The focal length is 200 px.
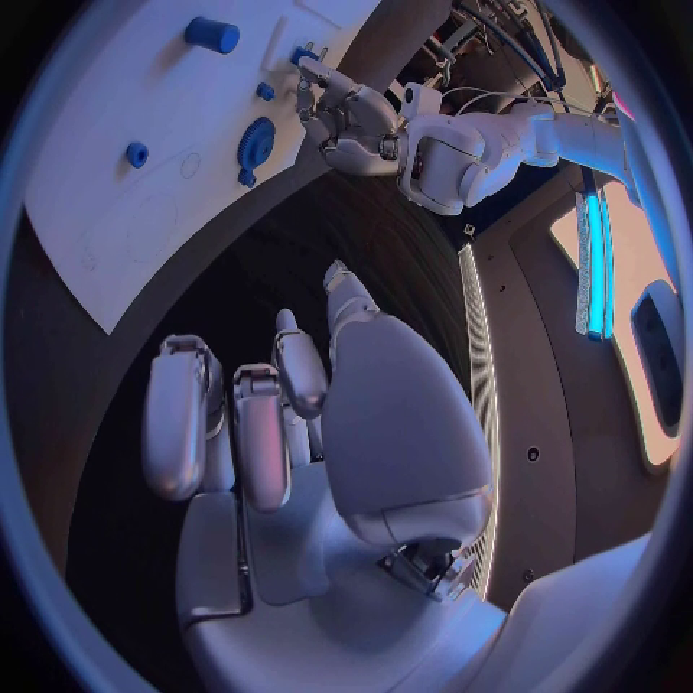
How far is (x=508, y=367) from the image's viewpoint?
119.8cm

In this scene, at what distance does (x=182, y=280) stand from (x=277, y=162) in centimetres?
23.2

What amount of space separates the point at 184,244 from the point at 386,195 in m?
1.771

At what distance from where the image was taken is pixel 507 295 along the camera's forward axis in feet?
4.989

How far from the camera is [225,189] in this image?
0.206 metres

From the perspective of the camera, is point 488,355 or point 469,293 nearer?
point 488,355

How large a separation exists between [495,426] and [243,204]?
1597 millimetres

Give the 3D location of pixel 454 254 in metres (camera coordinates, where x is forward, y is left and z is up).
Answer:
(2.499, -1.687, 1.088)

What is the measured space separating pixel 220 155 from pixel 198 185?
3.7cm

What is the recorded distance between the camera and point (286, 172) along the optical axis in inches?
13.54

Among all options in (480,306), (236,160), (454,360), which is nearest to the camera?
(236,160)

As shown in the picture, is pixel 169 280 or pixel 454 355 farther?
pixel 454 355

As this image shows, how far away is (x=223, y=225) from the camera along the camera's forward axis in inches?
10.77

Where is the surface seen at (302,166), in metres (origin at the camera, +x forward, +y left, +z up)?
(0.391, 0.093, 0.348)

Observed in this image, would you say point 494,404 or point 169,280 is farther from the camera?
point 494,404

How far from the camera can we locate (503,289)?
1601mm

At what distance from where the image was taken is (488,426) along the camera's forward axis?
42.41 inches

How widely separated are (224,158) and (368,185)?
1.535 metres

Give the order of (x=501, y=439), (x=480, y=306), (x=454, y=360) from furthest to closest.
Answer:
(x=480, y=306) → (x=454, y=360) → (x=501, y=439)

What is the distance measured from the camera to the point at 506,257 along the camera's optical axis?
173.5 centimetres

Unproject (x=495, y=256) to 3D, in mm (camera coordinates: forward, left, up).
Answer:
(1928, -1985, 919)

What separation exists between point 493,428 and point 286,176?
1547 mm

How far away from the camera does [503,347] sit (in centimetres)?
132.9
